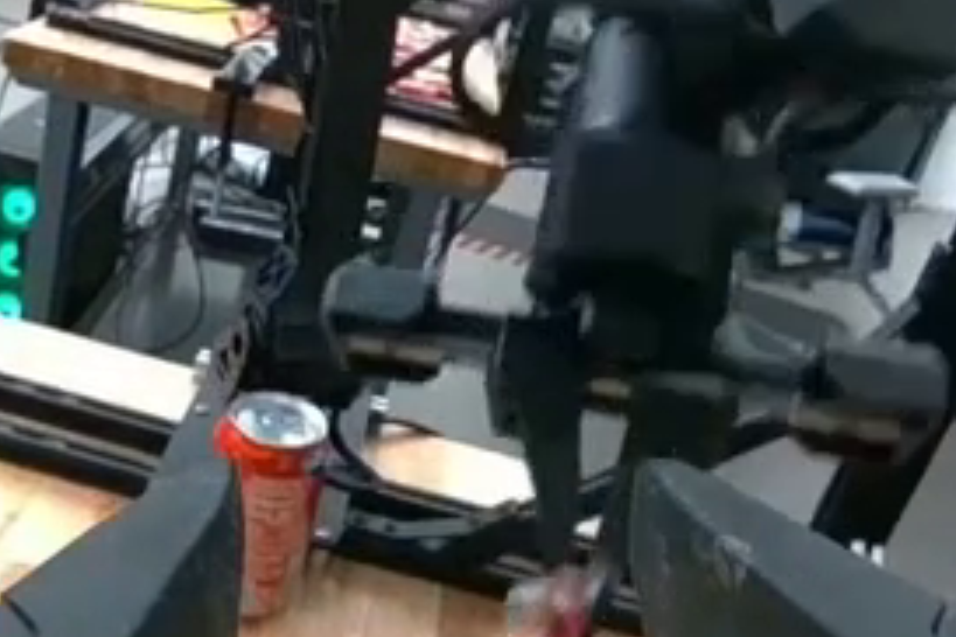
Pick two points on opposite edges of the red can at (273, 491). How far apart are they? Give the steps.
Actual size ≈ 12.9 cm
Edge pixels: (273, 393), (273, 614)
Size in pixels = 614 - 393 = 221 px
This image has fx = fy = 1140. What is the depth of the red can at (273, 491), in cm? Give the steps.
Depth = focal length × actual size / size in pixels = 1140 × 12.9 / 221 = 66.5 cm
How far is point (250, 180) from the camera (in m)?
2.97
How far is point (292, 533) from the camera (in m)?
0.64
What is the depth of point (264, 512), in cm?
62.4
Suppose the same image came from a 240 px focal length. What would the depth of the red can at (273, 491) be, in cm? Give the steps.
Depth = focal length × actual size / size in pixels = 240 × 12.9 / 221 = 14.0 cm
